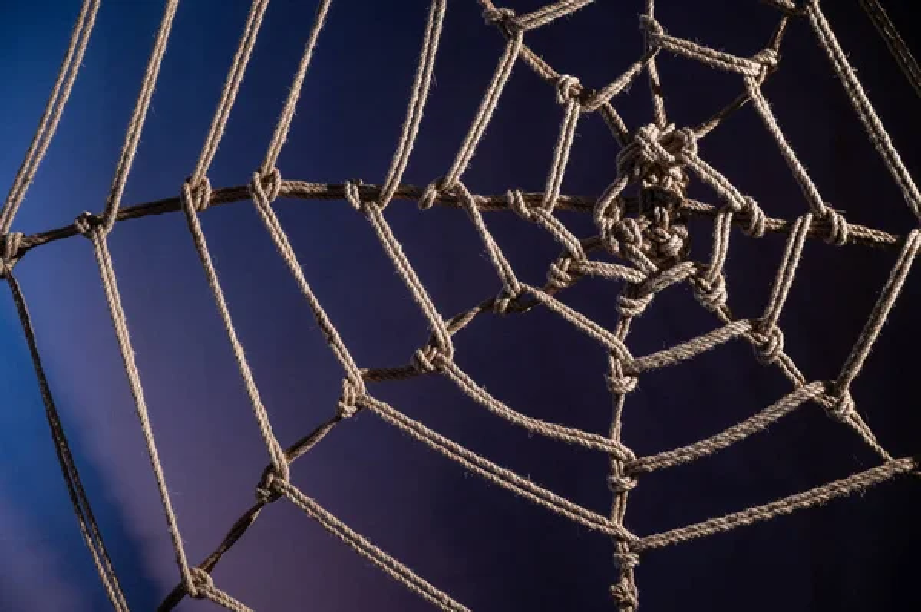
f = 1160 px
From where this photo was taken, how far away is the spot at pixel (x=665, y=200), in cm? -> 84.0 cm
what's the real distance the spot at pixel (x=703, y=276) to the central knot cluster at (x=654, y=197)
(in cm) -> 6.8 cm
Camera-to-central knot cluster at (x=654, y=197) range, in cm? -> 84.2 cm
quick q: the spot at pixel (x=703, y=276) under 100 cm from the cam? Write 1 for yes and 0 for no. -> 1
need distance the spot at pixel (x=660, y=250) to the spot at pixel (x=665, y=200)
(in cm) -> 3.7 cm
At what distance from the camera does the spot at pixel (x=660, y=250) appear, in cm? -> 84.1 cm
